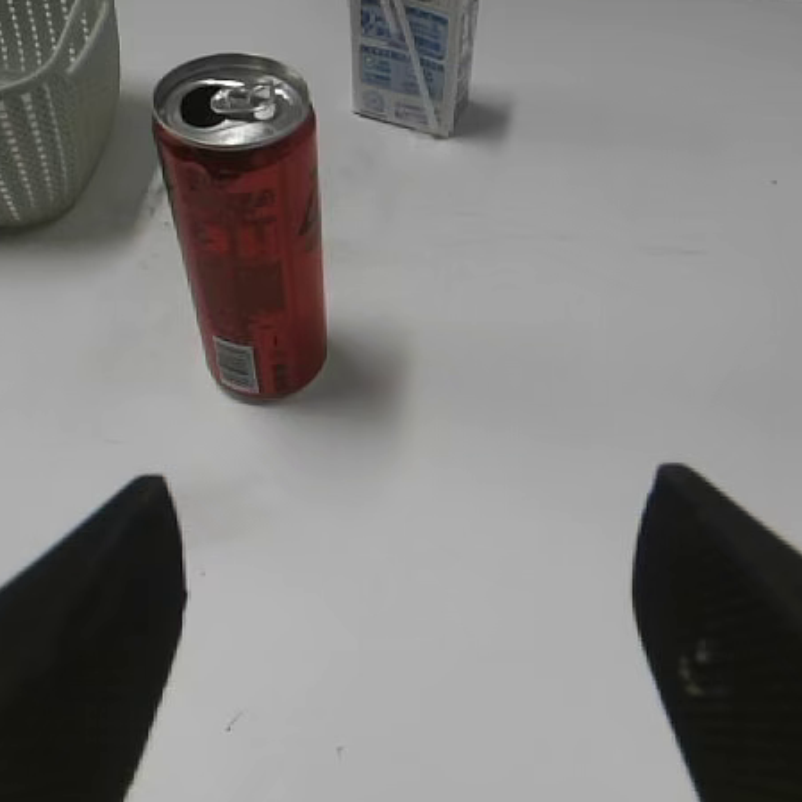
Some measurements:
Query: please estimate depth for the can at <234, 116>
[A] 17.5 cm [B] 29.0 cm [C] 10.5 cm
Result: [B] 29.0 cm
Query: is the gripper right of the can at <234, 116>
[A] No [B] Yes
Result: [B] Yes
